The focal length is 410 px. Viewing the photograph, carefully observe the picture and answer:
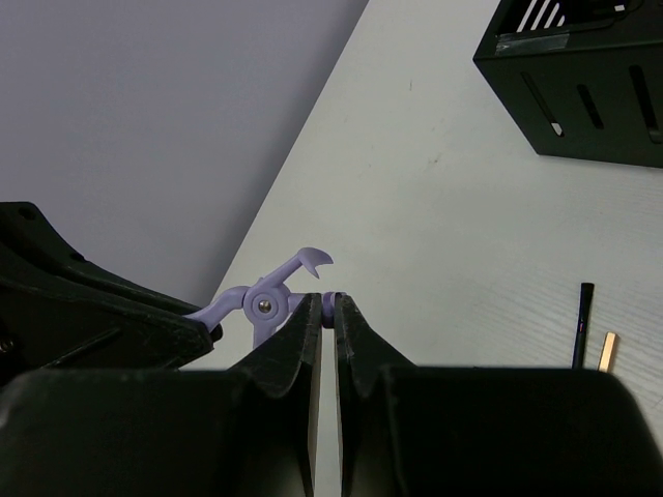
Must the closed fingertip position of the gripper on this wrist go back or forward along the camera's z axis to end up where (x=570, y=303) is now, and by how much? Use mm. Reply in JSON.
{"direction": "forward", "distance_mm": 146}

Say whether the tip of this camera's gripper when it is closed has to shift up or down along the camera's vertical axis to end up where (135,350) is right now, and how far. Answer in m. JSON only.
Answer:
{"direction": "down", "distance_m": 0.020}

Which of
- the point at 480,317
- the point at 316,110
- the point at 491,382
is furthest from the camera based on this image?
the point at 316,110

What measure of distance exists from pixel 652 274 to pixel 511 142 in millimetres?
168

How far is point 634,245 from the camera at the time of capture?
28.0 centimetres

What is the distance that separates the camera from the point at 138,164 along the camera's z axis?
56.5cm

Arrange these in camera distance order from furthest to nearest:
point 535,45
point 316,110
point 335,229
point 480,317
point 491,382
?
1. point 316,110
2. point 335,229
3. point 480,317
4. point 535,45
5. point 491,382

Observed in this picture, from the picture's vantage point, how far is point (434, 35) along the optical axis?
0.518 meters

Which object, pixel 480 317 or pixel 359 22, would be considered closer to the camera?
pixel 480 317

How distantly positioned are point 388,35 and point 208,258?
0.438m

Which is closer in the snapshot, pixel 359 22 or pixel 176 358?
pixel 176 358

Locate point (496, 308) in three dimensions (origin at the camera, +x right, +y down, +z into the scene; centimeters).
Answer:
(13.8, 5.0, 33.1)

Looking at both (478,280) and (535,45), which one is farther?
(478,280)

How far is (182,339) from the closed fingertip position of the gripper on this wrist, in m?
0.059

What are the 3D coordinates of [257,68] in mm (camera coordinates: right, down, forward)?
(-109, -275, 627)

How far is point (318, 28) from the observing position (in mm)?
668

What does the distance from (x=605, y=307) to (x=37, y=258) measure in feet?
1.104

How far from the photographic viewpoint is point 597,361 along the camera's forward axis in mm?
270

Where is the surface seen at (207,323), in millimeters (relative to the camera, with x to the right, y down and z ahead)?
(-49, 32, 167)

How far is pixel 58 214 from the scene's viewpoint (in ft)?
1.723

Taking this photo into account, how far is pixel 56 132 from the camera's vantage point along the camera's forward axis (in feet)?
1.640

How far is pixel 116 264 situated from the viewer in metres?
0.584

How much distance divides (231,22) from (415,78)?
0.932ft

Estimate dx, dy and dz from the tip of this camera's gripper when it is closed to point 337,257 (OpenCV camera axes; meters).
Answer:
(0.011, -0.008, 0.338)

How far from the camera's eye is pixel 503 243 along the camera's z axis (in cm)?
34.7

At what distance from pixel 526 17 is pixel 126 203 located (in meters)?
0.520

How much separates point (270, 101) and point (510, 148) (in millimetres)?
405
